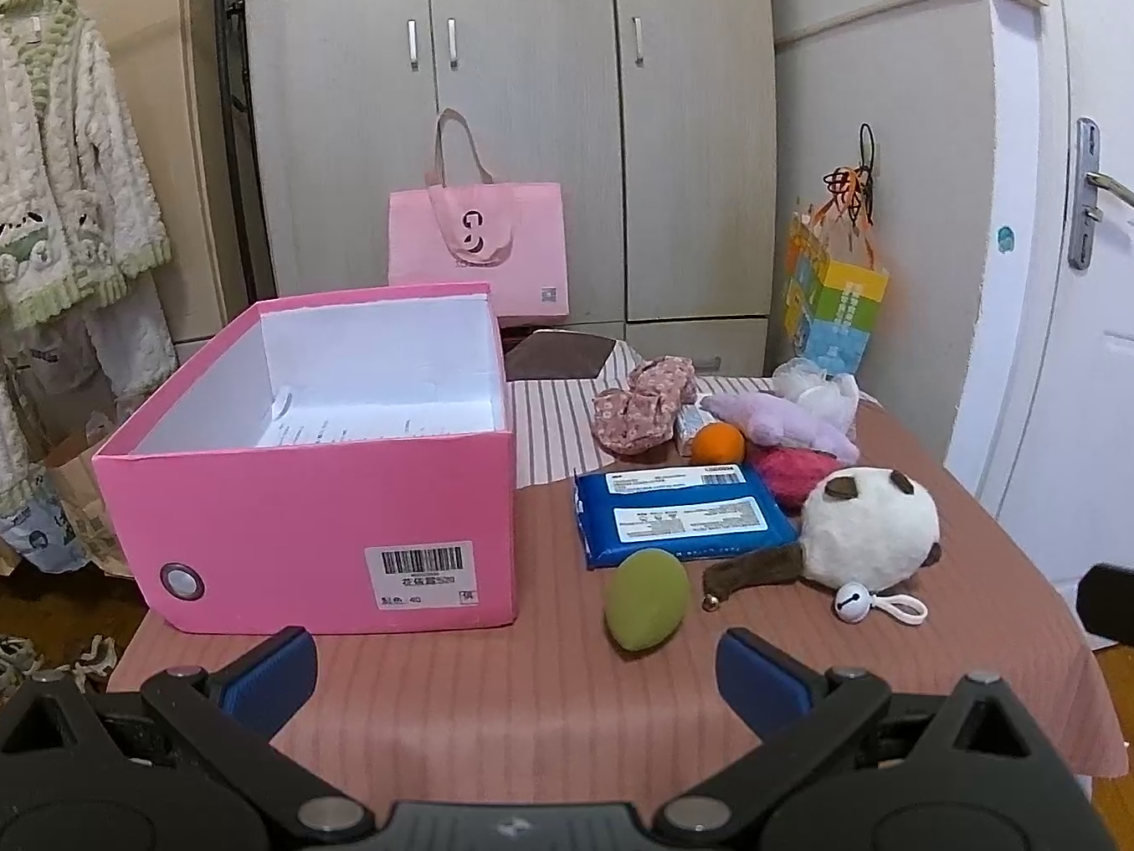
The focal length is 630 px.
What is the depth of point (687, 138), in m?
1.067
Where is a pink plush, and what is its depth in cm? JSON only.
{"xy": [788, 474], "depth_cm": 37.1}
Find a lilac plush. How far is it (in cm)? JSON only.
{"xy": [770, 421], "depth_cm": 38.2}
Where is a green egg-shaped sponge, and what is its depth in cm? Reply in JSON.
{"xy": [649, 588], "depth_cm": 28.7}
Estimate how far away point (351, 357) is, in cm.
51.7
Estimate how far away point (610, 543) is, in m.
0.350
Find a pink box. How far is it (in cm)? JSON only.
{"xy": [324, 471], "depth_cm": 25.5}
